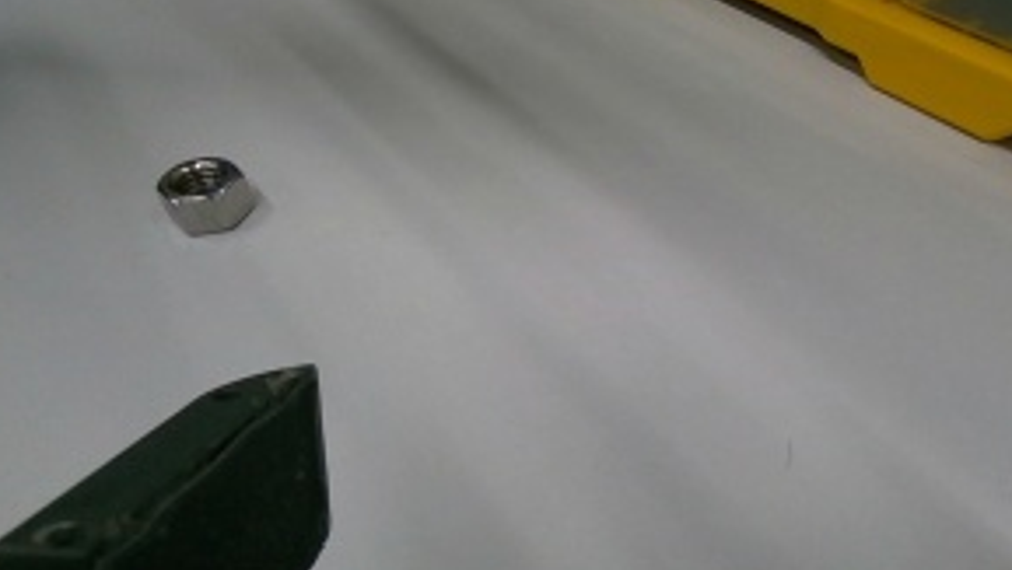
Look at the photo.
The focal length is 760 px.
Prompt: How wide is the small steel hex nut where the fingers would close on it?
Response: 0.023 m

